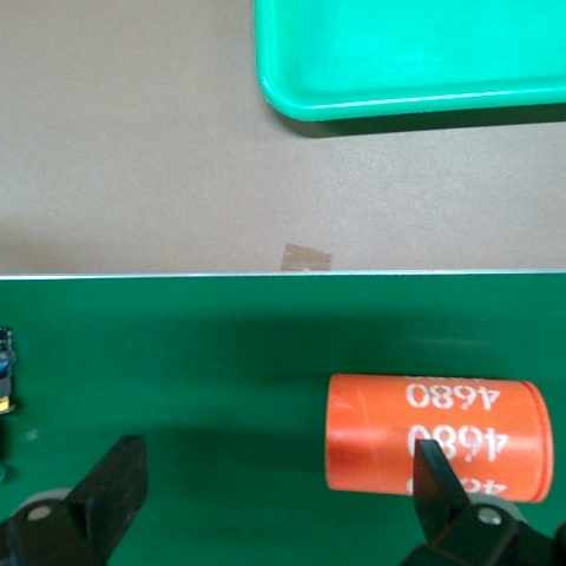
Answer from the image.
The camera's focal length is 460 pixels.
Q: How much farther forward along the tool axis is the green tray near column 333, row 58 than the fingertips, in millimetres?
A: Approximately 120 millimetres.
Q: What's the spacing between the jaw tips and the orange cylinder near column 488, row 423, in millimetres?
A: Approximately 75 millimetres.
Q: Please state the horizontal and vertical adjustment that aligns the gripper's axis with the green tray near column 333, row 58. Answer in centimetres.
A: 2.3 centimetres to the right, 17.8 centimetres up.
